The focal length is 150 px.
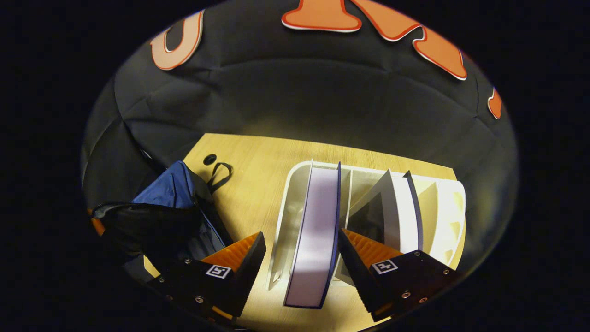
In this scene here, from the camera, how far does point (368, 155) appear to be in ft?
1.436

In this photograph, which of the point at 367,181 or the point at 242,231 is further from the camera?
the point at 242,231

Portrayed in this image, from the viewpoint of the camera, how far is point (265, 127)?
0.445 meters

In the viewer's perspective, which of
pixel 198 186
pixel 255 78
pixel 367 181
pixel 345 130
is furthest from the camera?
pixel 345 130

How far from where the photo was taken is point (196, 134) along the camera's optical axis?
544mm

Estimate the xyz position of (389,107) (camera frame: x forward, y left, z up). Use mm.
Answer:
(246, -202, 153)

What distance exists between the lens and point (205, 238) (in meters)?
0.255

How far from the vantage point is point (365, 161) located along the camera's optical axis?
0.426 meters

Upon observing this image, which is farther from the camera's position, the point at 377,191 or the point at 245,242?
the point at 377,191

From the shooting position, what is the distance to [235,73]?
0.787 feet

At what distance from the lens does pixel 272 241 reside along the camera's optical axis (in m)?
0.301

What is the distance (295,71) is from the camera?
22.7cm

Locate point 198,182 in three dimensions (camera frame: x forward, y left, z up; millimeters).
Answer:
(311, 245, -38)

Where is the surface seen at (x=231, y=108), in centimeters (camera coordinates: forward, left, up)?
(36.1, 18.7, 19.9)

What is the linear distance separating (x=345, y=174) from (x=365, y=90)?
19.9cm

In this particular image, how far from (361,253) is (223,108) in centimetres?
47.1

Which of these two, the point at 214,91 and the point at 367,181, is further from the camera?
the point at 214,91

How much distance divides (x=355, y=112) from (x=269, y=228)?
36.8 centimetres

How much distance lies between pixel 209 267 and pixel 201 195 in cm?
28.2

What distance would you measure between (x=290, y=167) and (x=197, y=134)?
0.480 m

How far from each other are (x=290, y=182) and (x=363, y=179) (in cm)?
11.3

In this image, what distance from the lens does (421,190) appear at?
0.646 ft

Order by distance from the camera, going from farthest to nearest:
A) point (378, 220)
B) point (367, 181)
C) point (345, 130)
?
point (345, 130)
point (367, 181)
point (378, 220)
